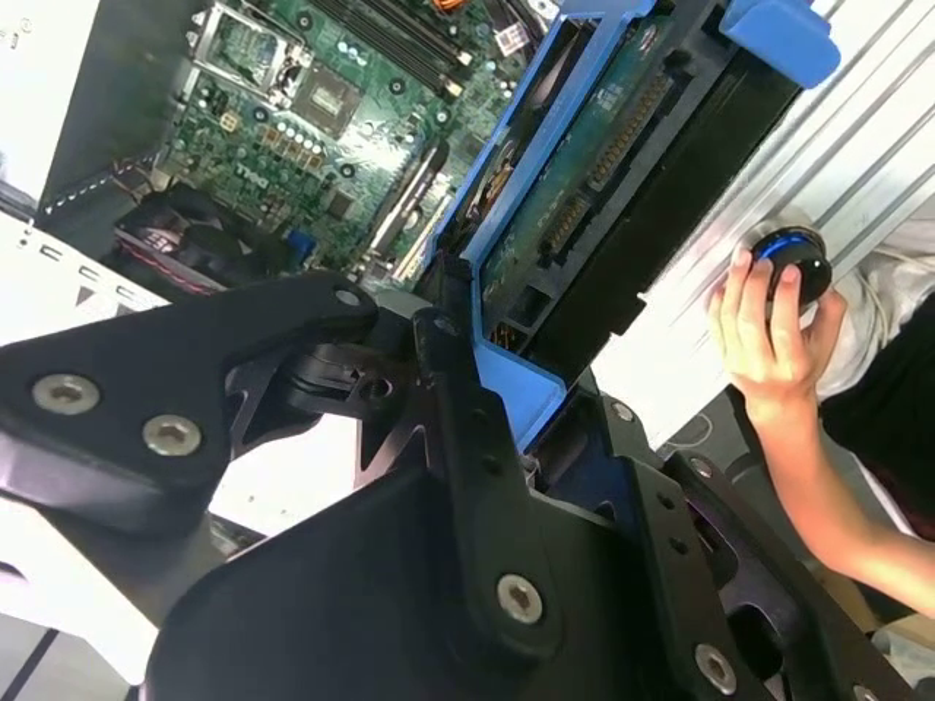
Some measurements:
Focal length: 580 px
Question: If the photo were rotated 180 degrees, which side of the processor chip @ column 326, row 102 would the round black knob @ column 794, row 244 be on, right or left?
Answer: left

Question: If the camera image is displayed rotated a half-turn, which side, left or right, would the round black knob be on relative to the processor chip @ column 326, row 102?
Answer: left

